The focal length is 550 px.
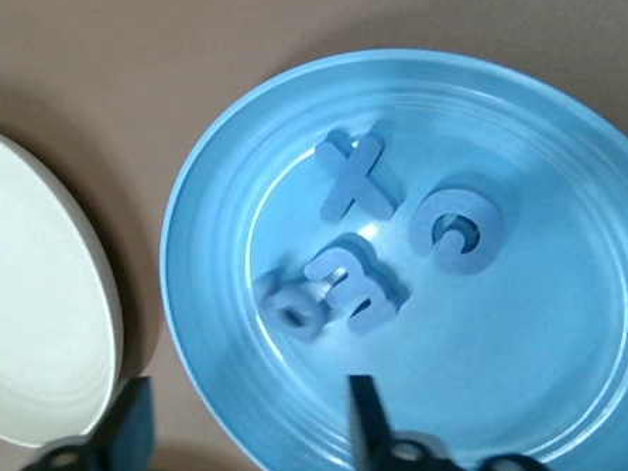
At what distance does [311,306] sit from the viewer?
0.740ft

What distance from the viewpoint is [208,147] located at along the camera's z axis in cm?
19.6

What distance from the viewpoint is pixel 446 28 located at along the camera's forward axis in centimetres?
18.3

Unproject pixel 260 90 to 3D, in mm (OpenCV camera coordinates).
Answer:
(-18, -49, 181)

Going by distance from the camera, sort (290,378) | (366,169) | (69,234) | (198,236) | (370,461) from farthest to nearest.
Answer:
(69,234)
(290,378)
(198,236)
(366,169)
(370,461)

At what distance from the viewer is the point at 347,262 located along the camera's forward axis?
21.4 cm

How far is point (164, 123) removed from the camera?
24.1cm

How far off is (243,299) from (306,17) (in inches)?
4.77

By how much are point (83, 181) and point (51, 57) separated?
0.206 feet

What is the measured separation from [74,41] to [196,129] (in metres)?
0.076

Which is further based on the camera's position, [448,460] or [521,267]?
[521,267]

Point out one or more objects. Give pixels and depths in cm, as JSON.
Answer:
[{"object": "blue plate", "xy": [538, 353], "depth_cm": 20.7}]

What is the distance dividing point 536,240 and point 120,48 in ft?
0.623

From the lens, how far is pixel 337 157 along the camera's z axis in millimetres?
200

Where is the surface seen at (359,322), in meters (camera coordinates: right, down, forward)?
(0.018, 0.034, 0.222)

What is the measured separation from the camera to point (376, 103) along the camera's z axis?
189 mm

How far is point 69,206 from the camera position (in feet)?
0.838

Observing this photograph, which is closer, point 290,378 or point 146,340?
point 290,378
